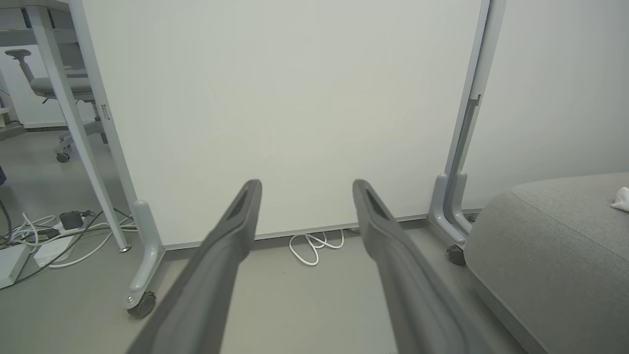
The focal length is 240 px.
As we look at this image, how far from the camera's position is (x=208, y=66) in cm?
57.2

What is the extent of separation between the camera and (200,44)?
1.810ft

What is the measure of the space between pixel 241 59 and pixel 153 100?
239mm

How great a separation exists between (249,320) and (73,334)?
0.443 metres

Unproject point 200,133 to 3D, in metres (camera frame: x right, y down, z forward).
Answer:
(-0.301, -0.094, 0.633)

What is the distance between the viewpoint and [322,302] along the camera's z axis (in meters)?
0.654

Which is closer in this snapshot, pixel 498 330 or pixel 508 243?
pixel 508 243

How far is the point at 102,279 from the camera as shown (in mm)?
721

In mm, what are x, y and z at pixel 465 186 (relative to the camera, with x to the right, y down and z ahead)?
(553, 64, 874)

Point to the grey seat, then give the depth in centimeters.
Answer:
(556, 246), 40.9 centimeters

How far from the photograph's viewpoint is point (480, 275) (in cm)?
56.9

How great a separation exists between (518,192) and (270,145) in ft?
2.013

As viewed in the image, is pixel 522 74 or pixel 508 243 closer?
pixel 508 243

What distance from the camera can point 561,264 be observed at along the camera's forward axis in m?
0.393

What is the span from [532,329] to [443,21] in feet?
2.400

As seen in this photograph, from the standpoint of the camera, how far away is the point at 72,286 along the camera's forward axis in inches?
27.18

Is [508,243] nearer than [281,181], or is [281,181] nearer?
[508,243]

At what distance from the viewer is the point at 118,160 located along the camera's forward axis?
0.622 m
